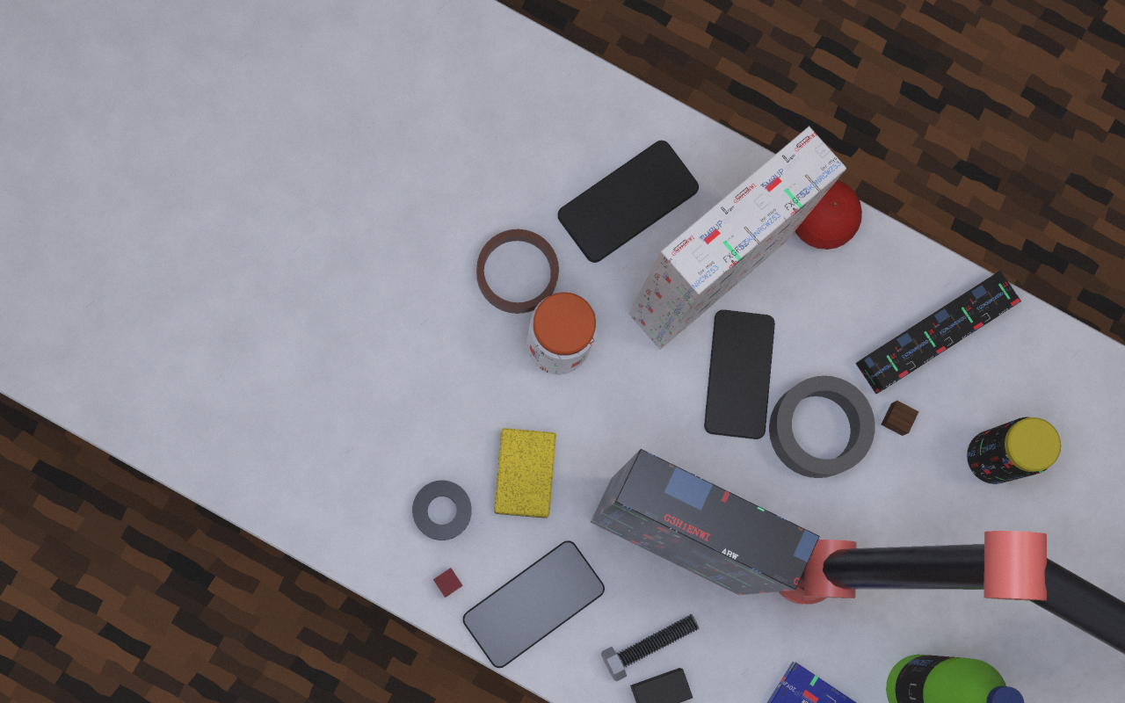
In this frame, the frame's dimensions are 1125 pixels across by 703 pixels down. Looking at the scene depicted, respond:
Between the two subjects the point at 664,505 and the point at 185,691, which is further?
the point at 185,691

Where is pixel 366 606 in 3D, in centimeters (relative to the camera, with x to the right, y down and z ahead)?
(-28.7, 37.5, 240.4)

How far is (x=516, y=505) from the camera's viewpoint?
1782 millimetres

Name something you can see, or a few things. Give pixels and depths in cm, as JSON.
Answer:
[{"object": "phone", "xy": [533, 604], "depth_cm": 178.8}]

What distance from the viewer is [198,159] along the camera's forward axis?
6.089ft

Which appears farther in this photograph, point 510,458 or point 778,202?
point 510,458

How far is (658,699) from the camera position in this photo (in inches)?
69.08

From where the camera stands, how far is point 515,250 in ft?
6.100

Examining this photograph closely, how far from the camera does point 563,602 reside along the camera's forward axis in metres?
1.790

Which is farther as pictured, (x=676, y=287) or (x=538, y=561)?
(x=538, y=561)

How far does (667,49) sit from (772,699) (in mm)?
1166

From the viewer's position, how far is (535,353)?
177.2 cm

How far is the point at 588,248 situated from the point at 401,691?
2.798 feet

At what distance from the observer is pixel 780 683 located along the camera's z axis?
1791 millimetres

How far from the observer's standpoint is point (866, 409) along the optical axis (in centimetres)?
180.3

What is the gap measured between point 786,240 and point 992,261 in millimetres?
809

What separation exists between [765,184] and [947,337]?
1.286ft

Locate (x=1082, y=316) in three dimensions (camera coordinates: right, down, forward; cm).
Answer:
(80.4, -5.4, 253.5)
